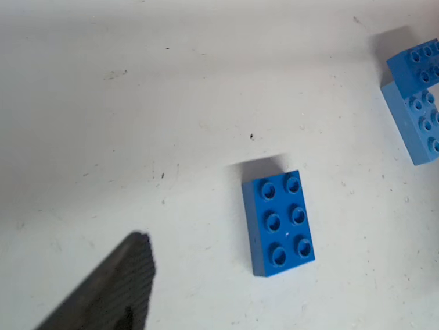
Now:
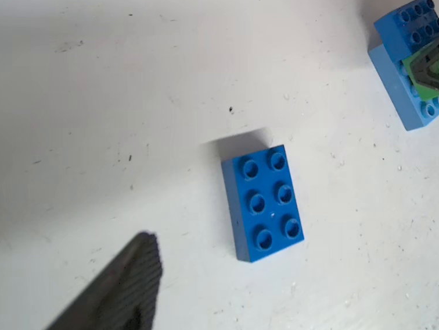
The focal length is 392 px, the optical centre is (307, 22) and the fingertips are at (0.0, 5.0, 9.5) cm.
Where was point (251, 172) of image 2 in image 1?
[269, 194]
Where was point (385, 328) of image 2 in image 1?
out of view
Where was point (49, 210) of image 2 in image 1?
[94, 219]
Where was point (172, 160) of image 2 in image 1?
[199, 180]
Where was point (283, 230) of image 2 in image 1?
[296, 249]
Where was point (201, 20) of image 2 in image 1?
[228, 54]
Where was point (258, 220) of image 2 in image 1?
[274, 238]
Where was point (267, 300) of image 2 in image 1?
[280, 316]
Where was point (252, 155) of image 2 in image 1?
[270, 178]
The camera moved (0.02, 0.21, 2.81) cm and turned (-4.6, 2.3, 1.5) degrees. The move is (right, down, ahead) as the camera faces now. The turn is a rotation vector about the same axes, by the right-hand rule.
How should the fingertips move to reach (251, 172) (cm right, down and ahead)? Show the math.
Match in image 1: (269, 194)
Lens distortion: small, but non-square pixels can throw off triangulation
Estimated depth ≈ 20.9 cm
Right of the camera ≈ -2.9 cm
Down from the camera ≈ 7.5 cm
From the fingertips = (right, down, depth) - fingertips = (-2.9, 7.5, 20.9) - (0.0, 5.0, 9.5) = (-2.9, 2.5, 11.4) cm
Would the fingertips close on that exact spot? no
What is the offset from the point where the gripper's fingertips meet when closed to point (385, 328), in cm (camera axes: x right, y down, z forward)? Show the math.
Match in image 1: out of view, so can't triangulate
Estimated depth ≈ 23.4 cm
Right of the camera ≈ 4.7 cm
Down from the camera ≈ 17.1 cm
From the fingertips = (right, down, depth) - fingertips = (4.7, 17.1, 23.4) - (0.0, 5.0, 9.5) = (4.7, 12.1, 13.9) cm
Would the fingertips close on that exact spot? no
